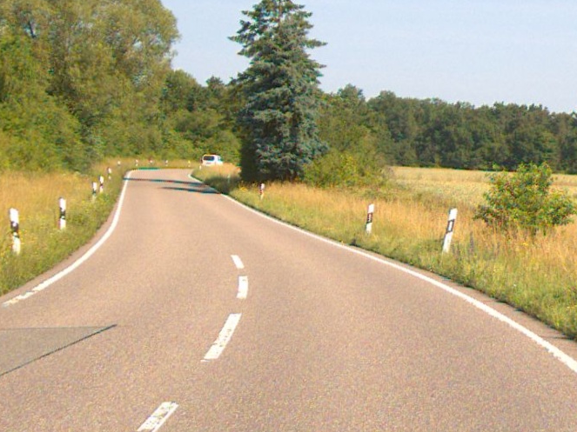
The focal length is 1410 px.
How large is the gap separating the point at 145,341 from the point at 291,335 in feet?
4.47

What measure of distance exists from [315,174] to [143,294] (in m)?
54.4

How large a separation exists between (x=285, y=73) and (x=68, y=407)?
6891cm

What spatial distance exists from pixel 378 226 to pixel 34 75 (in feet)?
146

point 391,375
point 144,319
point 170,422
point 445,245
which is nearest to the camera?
point 170,422

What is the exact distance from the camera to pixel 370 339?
13.3 m

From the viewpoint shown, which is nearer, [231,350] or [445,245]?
[231,350]

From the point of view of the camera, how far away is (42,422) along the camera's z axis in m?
9.33

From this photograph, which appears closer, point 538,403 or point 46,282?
point 538,403

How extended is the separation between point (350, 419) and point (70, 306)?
29.5ft

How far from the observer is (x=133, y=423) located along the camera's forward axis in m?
9.15

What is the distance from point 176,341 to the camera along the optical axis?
13.6 metres

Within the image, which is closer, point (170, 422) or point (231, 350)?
point (170, 422)

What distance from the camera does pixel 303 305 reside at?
17.1m

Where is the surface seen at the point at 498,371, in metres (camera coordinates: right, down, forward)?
(1.65, 1.18, 11.04)

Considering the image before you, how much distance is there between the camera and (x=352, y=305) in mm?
16873

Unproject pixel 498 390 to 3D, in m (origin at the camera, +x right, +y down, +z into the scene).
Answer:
(1.49, 1.19, 9.99)

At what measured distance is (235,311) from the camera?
16250 mm

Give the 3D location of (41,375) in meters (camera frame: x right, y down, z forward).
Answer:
(-1.90, 1.19, 11.42)

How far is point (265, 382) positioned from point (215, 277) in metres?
11.3

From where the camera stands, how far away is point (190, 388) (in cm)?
1064

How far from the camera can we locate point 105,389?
35.1 ft

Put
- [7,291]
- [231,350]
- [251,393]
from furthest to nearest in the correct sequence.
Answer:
1. [7,291]
2. [231,350]
3. [251,393]
